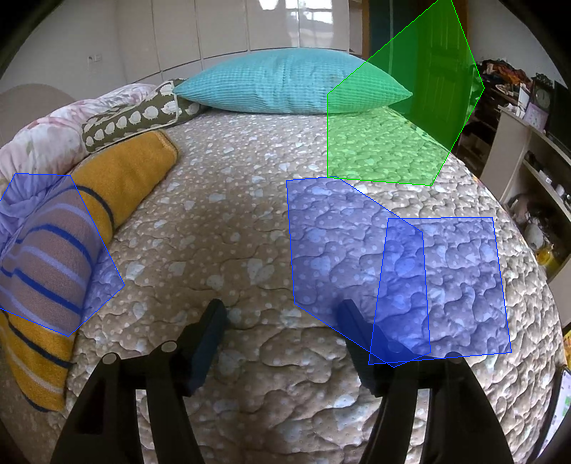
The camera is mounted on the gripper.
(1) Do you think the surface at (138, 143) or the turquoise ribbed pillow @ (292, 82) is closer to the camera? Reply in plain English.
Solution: The surface at (138, 143).
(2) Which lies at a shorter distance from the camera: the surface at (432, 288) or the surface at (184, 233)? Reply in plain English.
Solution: That would be the surface at (432, 288).
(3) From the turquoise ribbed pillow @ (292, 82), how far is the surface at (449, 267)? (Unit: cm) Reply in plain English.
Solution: About 35.5 cm.
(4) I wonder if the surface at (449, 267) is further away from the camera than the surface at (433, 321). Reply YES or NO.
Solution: YES
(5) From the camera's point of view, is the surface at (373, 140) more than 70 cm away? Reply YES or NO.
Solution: NO
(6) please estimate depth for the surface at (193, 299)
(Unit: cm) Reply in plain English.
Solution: 12.5 cm from the camera.
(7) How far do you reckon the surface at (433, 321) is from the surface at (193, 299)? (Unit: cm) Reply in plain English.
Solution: 14.7 cm
